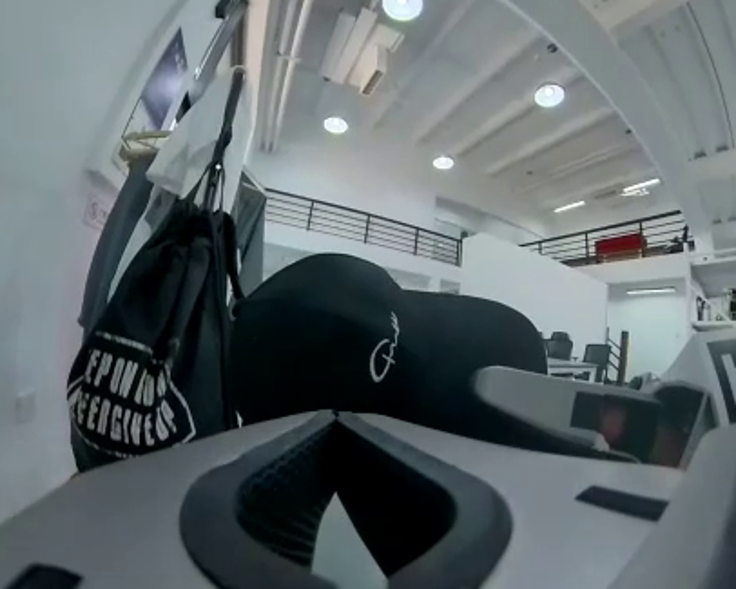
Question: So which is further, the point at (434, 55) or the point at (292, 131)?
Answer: In this photo, of the point at (434, 55) and the point at (292, 131), the more distant one is the point at (292, 131).

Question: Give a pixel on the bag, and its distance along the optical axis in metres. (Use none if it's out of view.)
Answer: (140, 363), 0.24 meters

